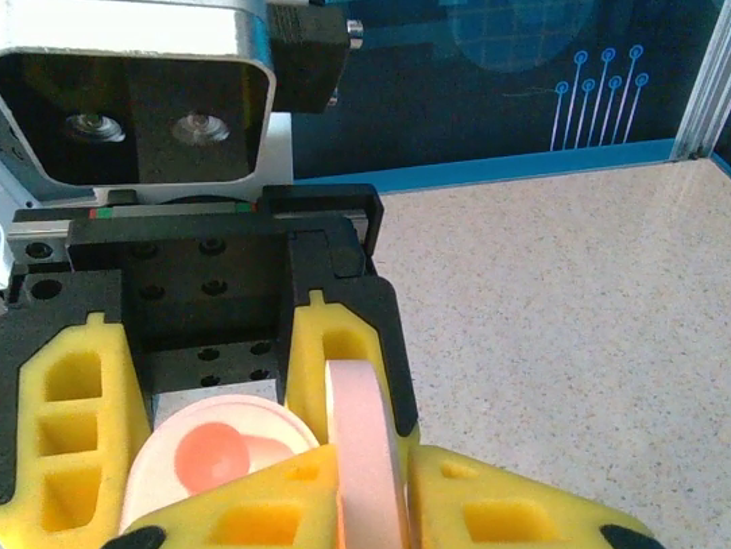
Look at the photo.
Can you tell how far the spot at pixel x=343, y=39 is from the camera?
9.8 centimeters or so.
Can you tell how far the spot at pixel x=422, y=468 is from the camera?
7.8 centimeters or so.
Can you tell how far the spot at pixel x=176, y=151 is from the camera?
10.1 centimeters or so.
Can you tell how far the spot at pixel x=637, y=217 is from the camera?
63.8 centimeters or so.
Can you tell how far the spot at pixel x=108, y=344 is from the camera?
11.2 centimeters or so.
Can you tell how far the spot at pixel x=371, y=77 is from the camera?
68.3 centimeters or so.
